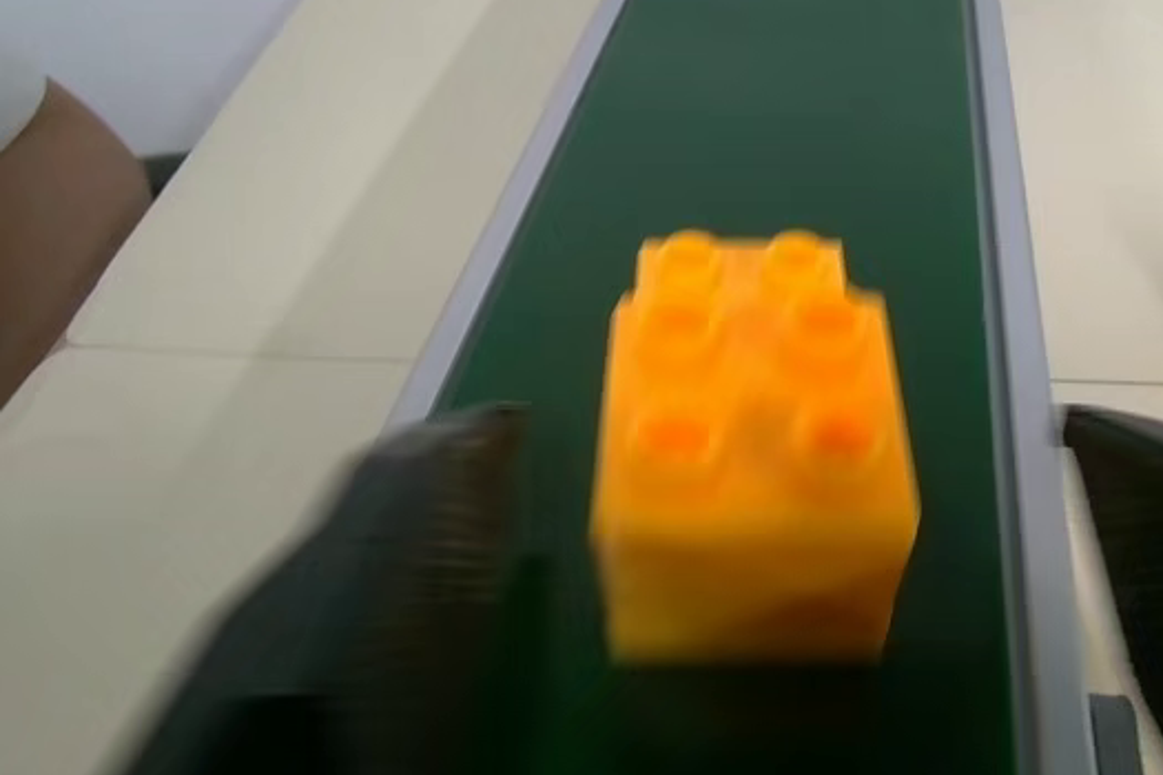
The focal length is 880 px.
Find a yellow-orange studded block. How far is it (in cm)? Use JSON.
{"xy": [756, 479], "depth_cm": 8.3}
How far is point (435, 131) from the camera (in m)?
0.302
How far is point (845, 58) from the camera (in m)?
0.187
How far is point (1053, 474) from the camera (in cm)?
11.1
